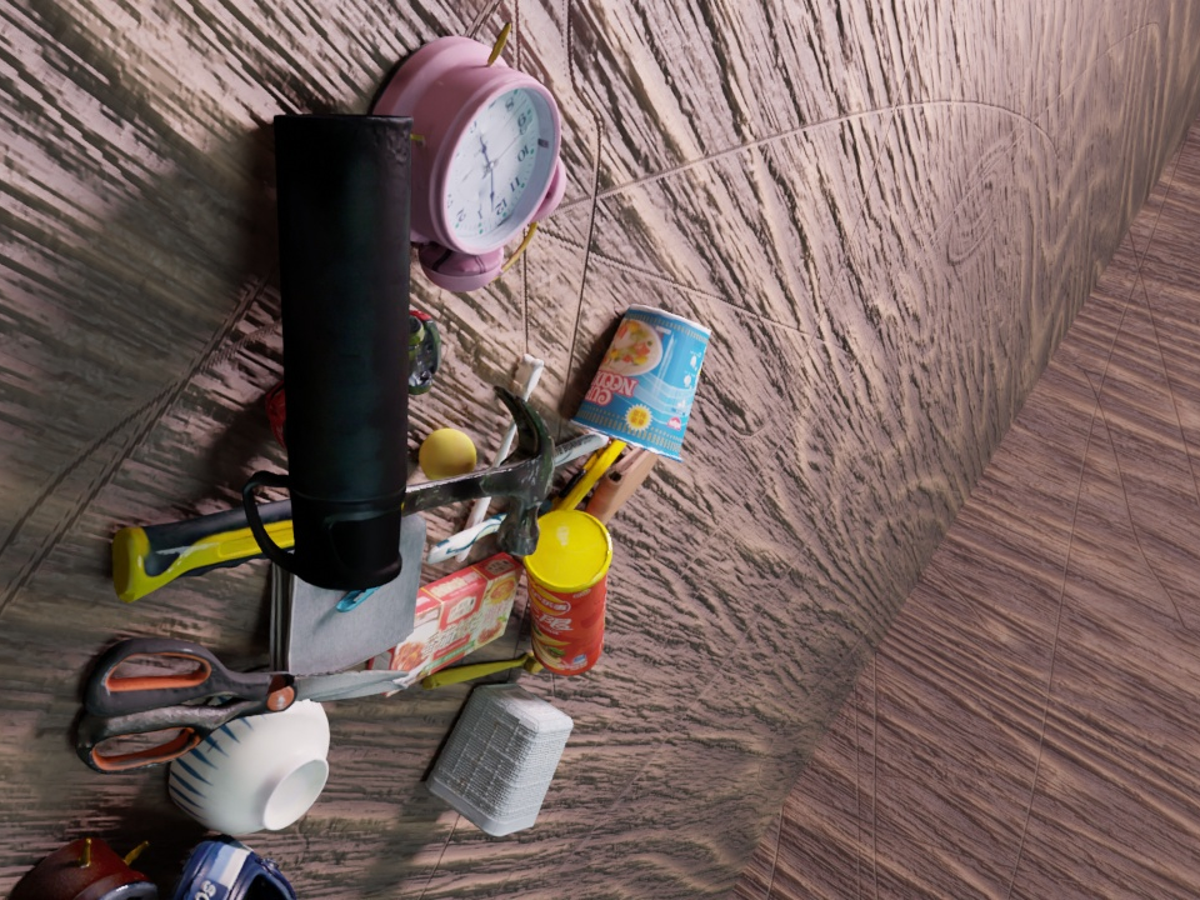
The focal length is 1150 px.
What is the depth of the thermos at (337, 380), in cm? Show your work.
Edges: (352, 116), (319, 587)
Physical size parallel to the image plane ≈ 24.6 cm
Apparent size = sqrt((352 - 319)^2 + (587 - 116)^2) = 472 px
Distance = focal length * physical size / apparent size = 1150 * 24.6 / 472 = 59.9 cm
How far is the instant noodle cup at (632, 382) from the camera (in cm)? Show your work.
Edges: (671, 313), (625, 442)
Physical size parallel to the image plane ≈ 11.2 cm
Apparent size = sqrt((671 - 625)^2 + (442 - 313)^2) = 137 px
Distance = focal length * physical size / apparent size = 1150 * 11.2 / 137 = 94.0 cm
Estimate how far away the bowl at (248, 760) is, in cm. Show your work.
Edges: (168, 768), (329, 768)
Physical size parallel to the image plane ≈ 11.0 cm
Apparent size = 329 - 168 = 161 px
Distance = focal length * physical size / apparent size = 1150 * 11.0 / 161 = 78.6 cm
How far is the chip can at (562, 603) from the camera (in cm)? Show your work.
Edges: (574, 509), (558, 674)
Physical size parallel to the image plane ≈ 14.5 cm
Apparent size = sqrt((574 - 558)^2 + (674 - 509)^2) = 166 px
Distance = focal length * physical size / apparent size = 1150 * 14.5 / 166 = 100.5 cm
